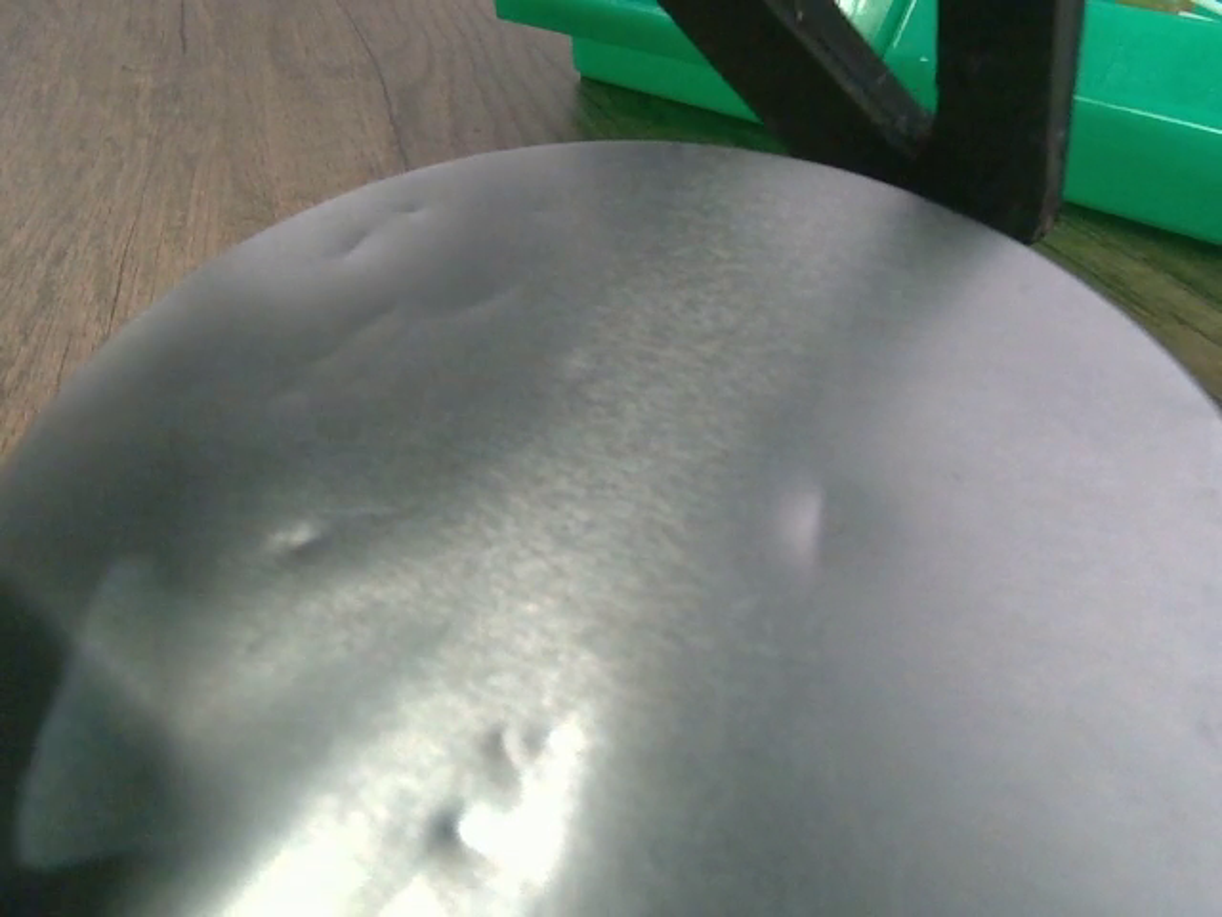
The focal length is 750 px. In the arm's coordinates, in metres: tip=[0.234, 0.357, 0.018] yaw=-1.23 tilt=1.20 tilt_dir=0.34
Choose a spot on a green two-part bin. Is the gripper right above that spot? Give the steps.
Green two-part bin: pixel (1159, 153)
Going straight down, the gripper lands at: (619, 727)
Error right in the picture ≈ 0.114 m
Error up in the picture ≈ 0.113 m
Picture right, in the arm's axes = (cos(yaw), sin(yaw)) = (cos(-1.23), sin(-1.23)) = (0.334, -0.942)
Picture up, in the arm's axes = (-sin(yaw), cos(yaw)) = (0.942, 0.334)
Move = error right × picture right + error up × picture up = 0.114 × (0.334, -0.942) + 0.113 × (0.942, 0.334) = (0.145, -0.070) m
Goal = tip + move = (0.234, 0.357) + (0.145, -0.070) = (0.379, 0.287) m
Distance to move = √(0.145² + (-0.070)²) = 0.161 m
Lined up (within 0.02 m)? 0.161 ≥ 0.02, so no
